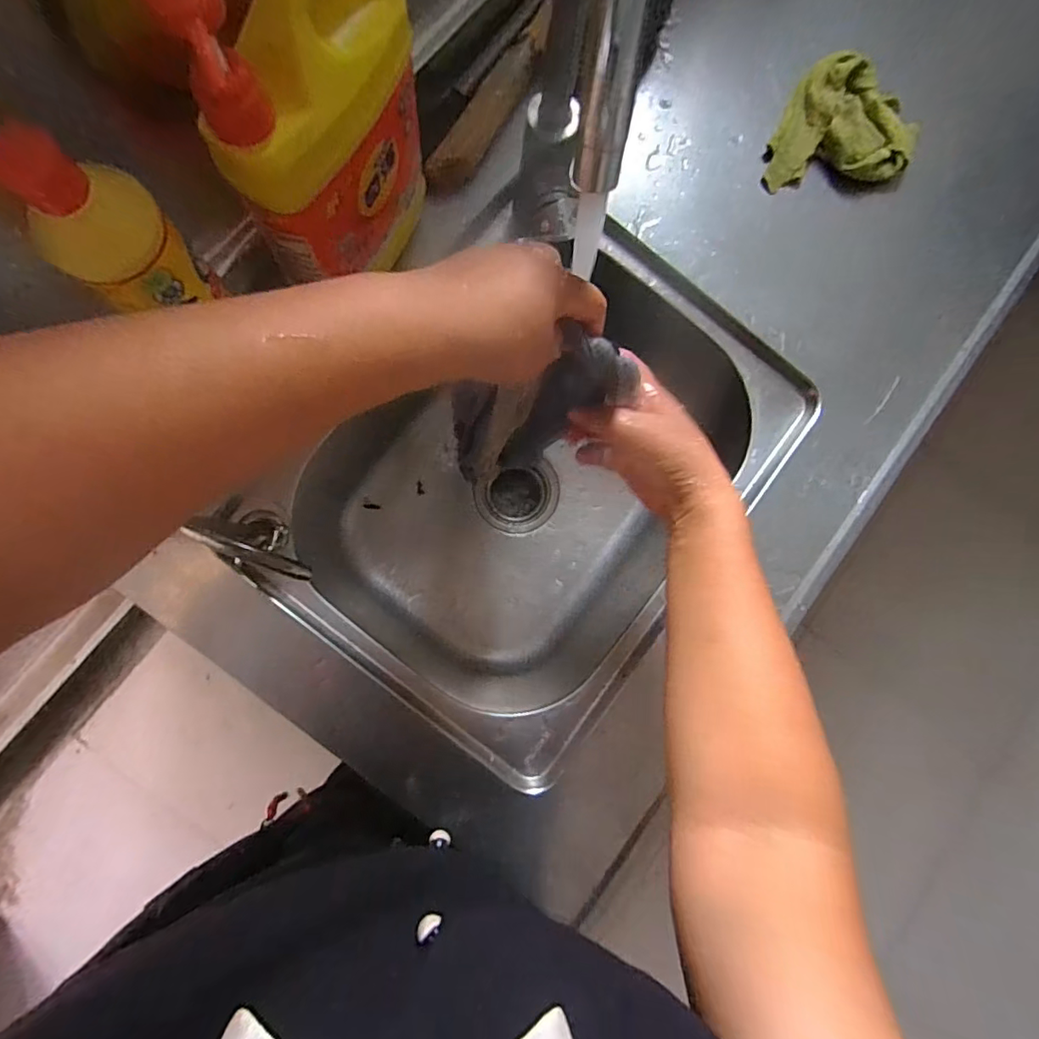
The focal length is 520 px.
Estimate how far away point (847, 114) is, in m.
0.52
